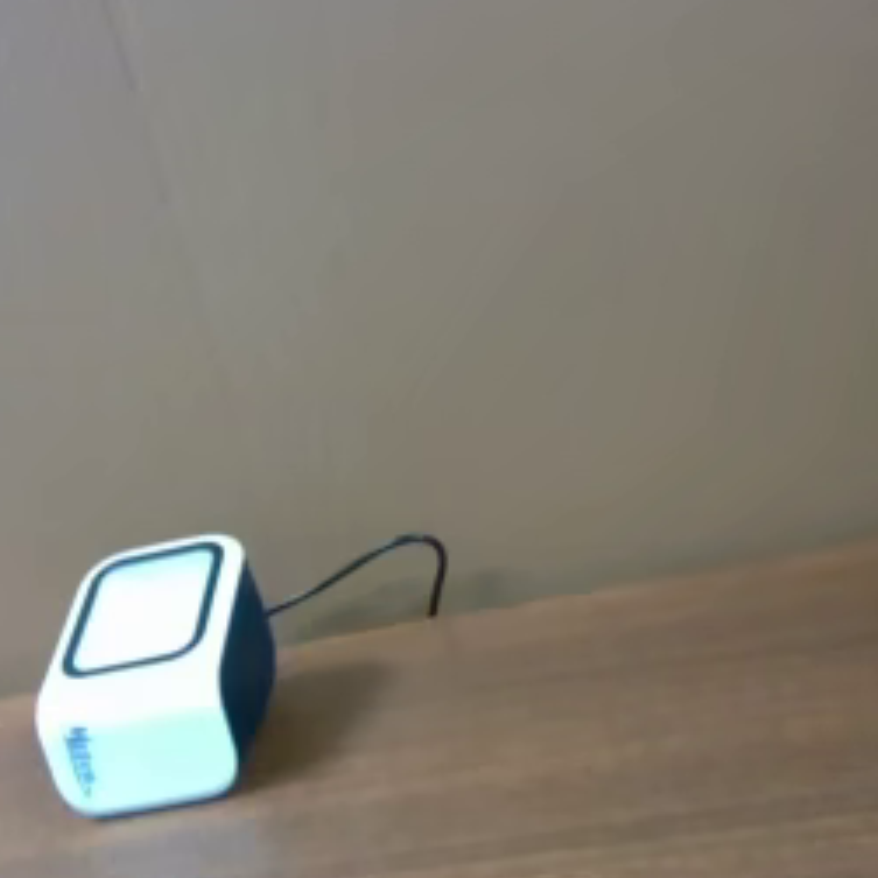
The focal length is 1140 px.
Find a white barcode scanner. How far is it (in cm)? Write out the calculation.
Position in the image: (159, 673)
Edges: (38, 699), (275, 652)
Size in the image = √((275 − 38)² + (699 − 652)²) = 242 px
Actual size ≈ 11.4 cm
Distance = focal length × actual size ÷ size in the image = 1140 × 11.4 ÷ 242 = 53.7 cm
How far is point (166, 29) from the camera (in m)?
0.542
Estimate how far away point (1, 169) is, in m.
0.573
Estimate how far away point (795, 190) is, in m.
0.562
